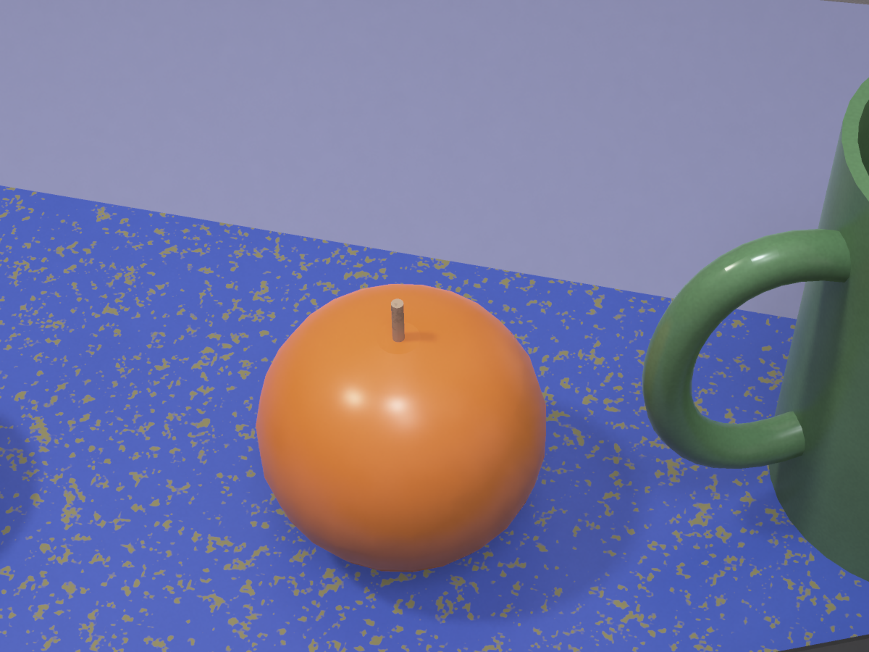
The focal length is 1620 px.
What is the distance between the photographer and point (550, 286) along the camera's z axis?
41.6 centimetres

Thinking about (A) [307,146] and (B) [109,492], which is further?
(A) [307,146]

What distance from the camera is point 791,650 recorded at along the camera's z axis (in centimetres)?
33.2

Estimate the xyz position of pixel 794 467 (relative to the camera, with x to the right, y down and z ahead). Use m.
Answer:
(0.079, 0.031, 0.357)

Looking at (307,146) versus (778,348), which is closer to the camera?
(778,348)

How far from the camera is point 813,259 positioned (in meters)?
0.305

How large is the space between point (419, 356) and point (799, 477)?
0.092m

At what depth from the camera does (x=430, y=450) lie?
1.049ft

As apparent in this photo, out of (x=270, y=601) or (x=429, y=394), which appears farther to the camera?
(x=270, y=601)

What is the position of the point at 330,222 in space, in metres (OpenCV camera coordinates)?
(-0.028, -0.028, 0.434)

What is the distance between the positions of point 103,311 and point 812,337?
179 millimetres

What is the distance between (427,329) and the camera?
0.330 meters

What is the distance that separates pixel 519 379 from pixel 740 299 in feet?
0.167

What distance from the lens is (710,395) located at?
392mm

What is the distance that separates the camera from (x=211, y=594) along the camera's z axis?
355 millimetres

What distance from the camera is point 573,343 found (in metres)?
0.403

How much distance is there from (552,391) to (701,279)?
9.0cm

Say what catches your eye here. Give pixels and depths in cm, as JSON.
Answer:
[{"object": "mug", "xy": [817, 366], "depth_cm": 33.3}]
